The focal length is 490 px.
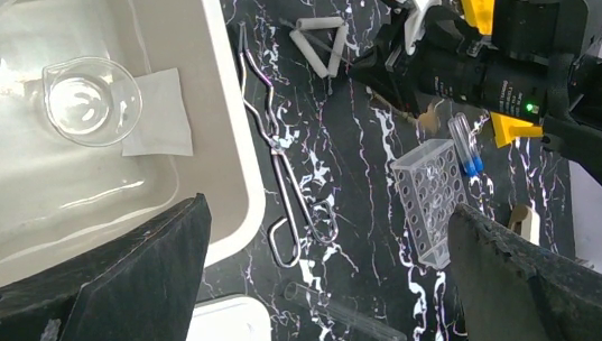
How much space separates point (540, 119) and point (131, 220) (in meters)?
0.31

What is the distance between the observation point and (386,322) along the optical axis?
565 mm

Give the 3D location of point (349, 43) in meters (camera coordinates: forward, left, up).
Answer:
(0.506, -0.052, 0.135)

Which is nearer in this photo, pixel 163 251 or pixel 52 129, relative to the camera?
pixel 163 251

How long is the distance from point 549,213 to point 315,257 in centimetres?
45.1

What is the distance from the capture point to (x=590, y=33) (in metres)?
0.30

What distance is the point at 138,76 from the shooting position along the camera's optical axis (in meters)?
0.37

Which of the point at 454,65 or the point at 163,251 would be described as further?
the point at 454,65

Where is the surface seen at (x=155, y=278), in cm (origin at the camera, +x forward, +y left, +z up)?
(10.5, 3.0, -2.3)

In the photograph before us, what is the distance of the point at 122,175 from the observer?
0.39 metres

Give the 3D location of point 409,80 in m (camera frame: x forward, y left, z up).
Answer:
(0.396, -0.091, 0.075)

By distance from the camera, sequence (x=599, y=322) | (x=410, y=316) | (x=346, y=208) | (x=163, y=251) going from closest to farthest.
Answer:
(x=599, y=322)
(x=163, y=251)
(x=346, y=208)
(x=410, y=316)

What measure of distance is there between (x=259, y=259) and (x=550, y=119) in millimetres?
283

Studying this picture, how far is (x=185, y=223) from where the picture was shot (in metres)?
0.12

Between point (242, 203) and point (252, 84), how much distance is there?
183 mm

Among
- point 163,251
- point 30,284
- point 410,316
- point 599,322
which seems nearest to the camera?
point 599,322

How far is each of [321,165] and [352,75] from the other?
0.10 meters

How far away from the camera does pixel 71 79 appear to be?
0.36 meters

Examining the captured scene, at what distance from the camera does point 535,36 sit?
0.32 m

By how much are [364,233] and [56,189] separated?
308mm

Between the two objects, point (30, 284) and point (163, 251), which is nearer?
point (30, 284)

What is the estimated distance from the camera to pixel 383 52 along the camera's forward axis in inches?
15.29

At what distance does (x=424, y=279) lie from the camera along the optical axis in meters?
0.60
